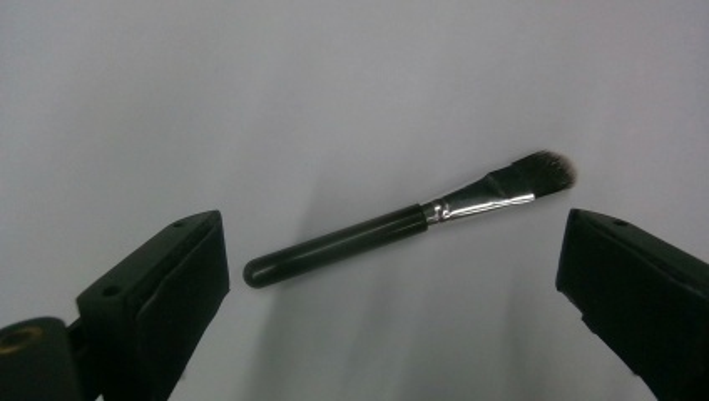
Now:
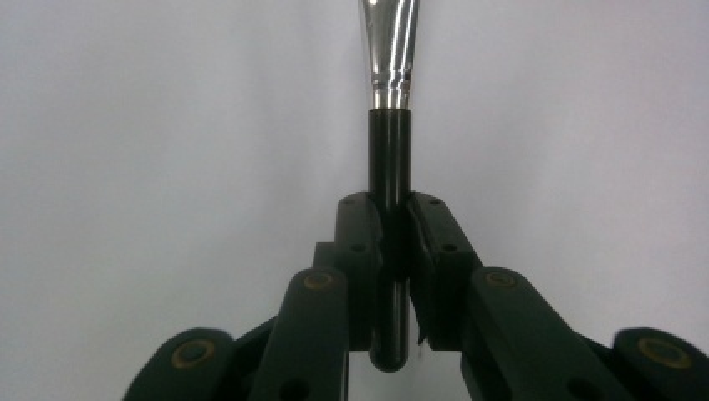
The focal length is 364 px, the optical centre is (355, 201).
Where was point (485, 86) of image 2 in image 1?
[444, 88]
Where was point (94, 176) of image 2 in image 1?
[114, 204]
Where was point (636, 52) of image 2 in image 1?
[591, 38]
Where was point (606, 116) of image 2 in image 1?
[566, 101]
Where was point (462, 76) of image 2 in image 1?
[421, 82]
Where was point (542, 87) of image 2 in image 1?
[499, 83]
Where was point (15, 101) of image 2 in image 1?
[53, 150]
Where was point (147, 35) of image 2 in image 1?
[149, 85]
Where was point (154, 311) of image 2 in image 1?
hidden
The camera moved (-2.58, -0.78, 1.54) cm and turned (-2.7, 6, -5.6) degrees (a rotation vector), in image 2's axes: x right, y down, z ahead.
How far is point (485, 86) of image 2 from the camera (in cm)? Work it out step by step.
In image 1: (444, 88)
Lens distortion: small
Without the rotation = (444, 88) rotated by (2.7, -6, 5.6) degrees = (417, 79)
Parallax in x = 417 − 485 = -68 px
Pixels from centre = 417 − 355 = 62 px
Depth = (focal length × move right − pixels from centre × move ahead) ÷ parallax = (364 × (-2.58) − 62 × 1.54) ÷ (-68) = (-939.12 − 95.48) ÷ (-68) = -1034.6 ÷ (-68) = 15.2 cm
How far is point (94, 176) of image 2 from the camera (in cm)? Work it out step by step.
In image 1: (114, 204)
Lens distortion: small
Without the rotation = (114, 204) rotated by (2.7, -6, 5.6) degrees = (56, 159)
Parallax in x = 56 − 94 = -38 px
Pixels from centre = 56 − 355 = -299 px
Depth = (focal length × move right − pixels from centre × move ahead) ÷ parallax = (364 × (-2.58) − (-299) × 1.54) ÷ (-38) = (-939.12 − (-460.46)) ÷ (-38) = -478.66 ÷ (-38) = 12.6 cm
